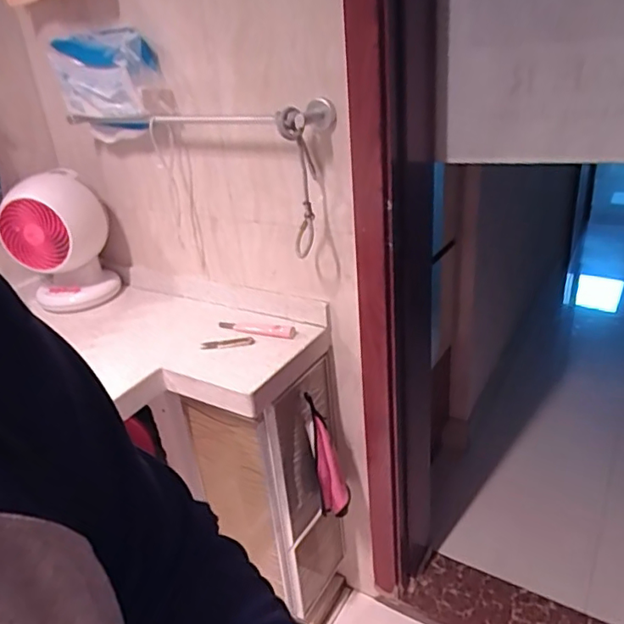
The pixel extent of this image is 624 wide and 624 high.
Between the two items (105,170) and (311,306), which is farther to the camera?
(105,170)

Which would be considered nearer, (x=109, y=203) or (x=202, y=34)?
(x=202, y=34)

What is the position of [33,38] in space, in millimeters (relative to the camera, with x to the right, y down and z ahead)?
(-563, -553, 1109)

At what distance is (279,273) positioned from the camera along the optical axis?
41.96 inches

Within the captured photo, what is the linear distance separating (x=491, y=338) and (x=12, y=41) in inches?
57.95

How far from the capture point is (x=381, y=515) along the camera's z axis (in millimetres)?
1214

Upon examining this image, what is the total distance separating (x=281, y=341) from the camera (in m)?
1.000

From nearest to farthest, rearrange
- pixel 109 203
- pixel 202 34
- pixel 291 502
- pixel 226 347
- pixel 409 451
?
pixel 202 34, pixel 226 347, pixel 291 502, pixel 109 203, pixel 409 451

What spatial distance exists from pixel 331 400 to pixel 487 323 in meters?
0.757

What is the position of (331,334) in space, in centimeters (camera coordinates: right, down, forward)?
(3.8, 4.3, 104.7)

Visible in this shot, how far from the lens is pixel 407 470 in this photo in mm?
1424

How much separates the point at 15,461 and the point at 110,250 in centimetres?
113.1

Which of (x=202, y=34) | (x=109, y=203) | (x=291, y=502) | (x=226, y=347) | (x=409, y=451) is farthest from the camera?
(x=409, y=451)

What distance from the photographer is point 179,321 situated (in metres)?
1.123

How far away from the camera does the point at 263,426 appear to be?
38.68 inches

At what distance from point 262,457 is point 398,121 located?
0.629m

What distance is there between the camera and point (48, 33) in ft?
3.521

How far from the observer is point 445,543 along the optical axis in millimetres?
1655

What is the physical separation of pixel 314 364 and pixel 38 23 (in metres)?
0.861

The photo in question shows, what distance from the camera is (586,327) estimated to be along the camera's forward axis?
8.285ft

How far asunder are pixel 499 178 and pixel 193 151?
2.109 feet

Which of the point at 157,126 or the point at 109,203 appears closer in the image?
the point at 157,126

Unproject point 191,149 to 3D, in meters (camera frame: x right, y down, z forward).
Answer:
(-0.223, -0.300, 1.013)
